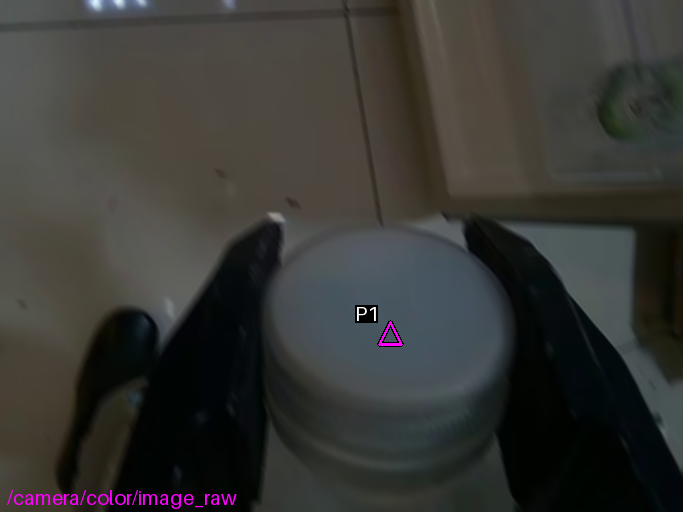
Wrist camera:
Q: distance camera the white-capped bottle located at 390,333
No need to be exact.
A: roughly 0.07 m
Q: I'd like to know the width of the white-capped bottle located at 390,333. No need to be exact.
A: roughly 0.03 m
